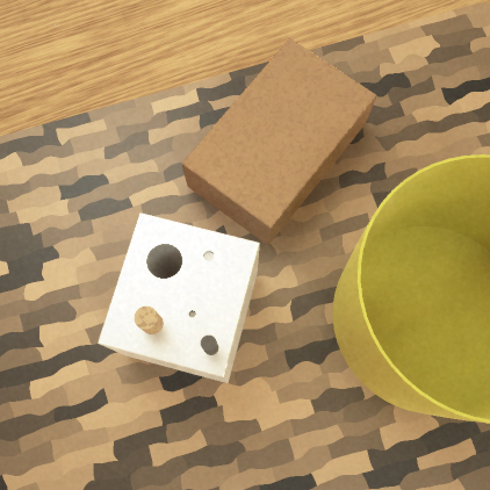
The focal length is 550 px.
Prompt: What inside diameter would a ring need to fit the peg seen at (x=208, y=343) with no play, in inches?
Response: 0.3 in

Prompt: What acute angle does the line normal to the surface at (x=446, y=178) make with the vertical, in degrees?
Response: 88°

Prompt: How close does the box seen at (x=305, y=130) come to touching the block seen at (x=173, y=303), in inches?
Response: 0.9 in

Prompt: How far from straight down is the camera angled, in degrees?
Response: 17°

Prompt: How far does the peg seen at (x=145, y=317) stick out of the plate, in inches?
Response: 0.9 in

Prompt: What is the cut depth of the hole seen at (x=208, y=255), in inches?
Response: 0.2 in

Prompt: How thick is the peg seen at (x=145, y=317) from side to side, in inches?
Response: 0.5 in

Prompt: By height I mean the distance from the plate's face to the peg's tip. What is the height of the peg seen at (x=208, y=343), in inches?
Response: 0.9 in

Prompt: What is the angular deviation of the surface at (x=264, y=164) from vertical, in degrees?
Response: 90°

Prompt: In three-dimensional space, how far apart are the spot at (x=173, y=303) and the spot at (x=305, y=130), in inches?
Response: 6.2 in

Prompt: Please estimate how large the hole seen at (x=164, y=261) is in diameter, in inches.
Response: 0.8 in

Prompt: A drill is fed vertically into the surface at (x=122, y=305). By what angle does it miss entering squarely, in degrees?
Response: 0°

